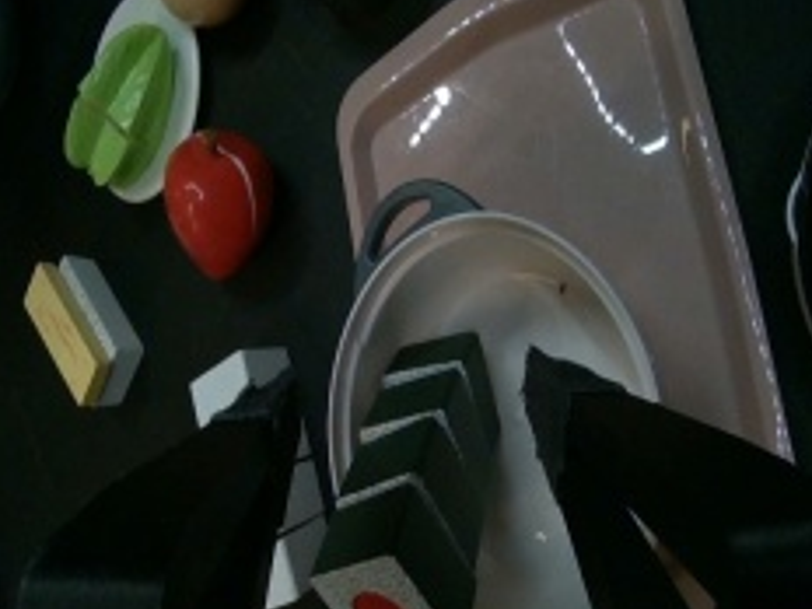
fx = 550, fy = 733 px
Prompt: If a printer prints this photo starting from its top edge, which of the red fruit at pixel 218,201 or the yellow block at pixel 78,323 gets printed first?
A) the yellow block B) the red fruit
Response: B

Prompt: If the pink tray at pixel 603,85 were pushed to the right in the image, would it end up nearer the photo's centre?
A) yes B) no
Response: B

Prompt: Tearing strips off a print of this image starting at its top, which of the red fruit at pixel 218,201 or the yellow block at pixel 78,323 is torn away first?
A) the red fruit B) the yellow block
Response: A

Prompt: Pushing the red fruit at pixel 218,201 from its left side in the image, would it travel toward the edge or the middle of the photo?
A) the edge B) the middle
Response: B

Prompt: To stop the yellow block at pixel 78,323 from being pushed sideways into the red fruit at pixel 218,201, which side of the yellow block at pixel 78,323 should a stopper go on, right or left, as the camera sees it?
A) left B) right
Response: B

